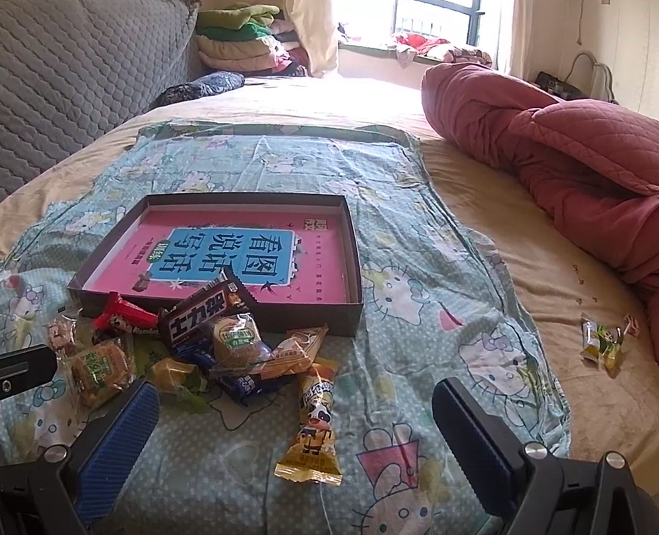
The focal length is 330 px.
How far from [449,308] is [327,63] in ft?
8.086

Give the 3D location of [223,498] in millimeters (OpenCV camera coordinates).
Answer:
(-67, 153, 171)

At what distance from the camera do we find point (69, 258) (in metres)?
0.355

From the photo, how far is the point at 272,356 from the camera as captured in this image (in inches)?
9.16

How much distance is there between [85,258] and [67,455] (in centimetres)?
40.6

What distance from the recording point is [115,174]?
561 mm

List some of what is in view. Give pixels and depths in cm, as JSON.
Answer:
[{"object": "long yellow packet", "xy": [315, 432], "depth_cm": 18.9}]

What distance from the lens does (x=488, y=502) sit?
6.5 cm

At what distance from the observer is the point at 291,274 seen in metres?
0.360

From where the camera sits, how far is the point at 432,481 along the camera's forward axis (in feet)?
0.634

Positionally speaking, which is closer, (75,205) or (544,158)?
(75,205)

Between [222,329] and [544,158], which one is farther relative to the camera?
[544,158]

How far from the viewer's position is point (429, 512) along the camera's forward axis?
0.577ft

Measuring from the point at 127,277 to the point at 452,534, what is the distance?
401 mm

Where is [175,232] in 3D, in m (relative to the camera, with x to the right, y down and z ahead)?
(-0.209, -0.050, 0.415)

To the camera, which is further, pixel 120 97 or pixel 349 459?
pixel 120 97

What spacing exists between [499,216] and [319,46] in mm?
2312

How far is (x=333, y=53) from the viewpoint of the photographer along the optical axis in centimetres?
217.9
